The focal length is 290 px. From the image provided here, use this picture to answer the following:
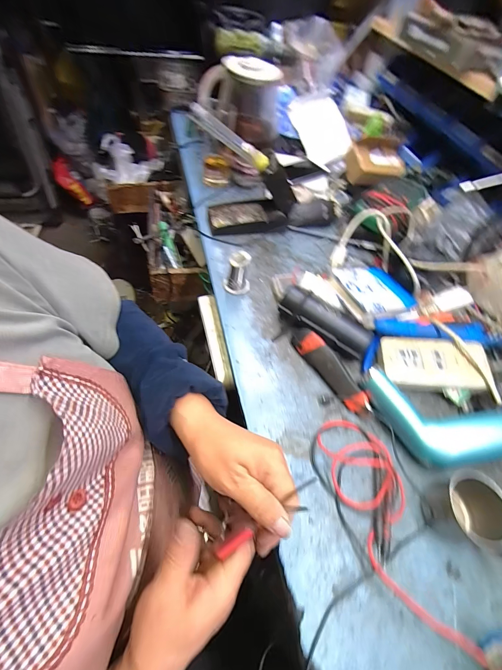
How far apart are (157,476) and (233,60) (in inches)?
30.41

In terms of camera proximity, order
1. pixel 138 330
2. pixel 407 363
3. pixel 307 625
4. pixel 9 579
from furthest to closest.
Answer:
1. pixel 407 363
2. pixel 138 330
3. pixel 307 625
4. pixel 9 579

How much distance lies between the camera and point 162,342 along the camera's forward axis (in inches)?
14.96

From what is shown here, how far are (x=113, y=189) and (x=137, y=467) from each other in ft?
2.772

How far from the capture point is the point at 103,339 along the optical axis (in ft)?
1.133

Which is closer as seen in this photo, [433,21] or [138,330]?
[138,330]

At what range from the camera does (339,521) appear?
0.346m

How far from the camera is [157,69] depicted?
820 millimetres

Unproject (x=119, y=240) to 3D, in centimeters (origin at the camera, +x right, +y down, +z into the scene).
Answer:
(-72.1, -52.0, 161.6)

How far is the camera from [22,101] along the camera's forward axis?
1.214m

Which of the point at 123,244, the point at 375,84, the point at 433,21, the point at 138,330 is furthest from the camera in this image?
the point at 123,244

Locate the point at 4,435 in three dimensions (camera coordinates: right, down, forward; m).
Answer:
(-0.165, 0.068, 0.198)

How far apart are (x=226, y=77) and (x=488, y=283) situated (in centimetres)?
66.9

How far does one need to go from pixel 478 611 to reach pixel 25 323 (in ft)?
1.734

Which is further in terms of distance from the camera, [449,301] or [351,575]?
[449,301]

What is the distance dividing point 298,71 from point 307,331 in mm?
891

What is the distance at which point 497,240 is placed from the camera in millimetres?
627

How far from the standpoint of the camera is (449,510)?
329 millimetres

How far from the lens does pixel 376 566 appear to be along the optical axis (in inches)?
12.38

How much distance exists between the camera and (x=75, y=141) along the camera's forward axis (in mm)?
1471

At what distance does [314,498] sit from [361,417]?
128 mm

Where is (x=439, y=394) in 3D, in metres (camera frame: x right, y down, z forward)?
(0.289, 0.090, 0.452)

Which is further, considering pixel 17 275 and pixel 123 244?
pixel 123 244
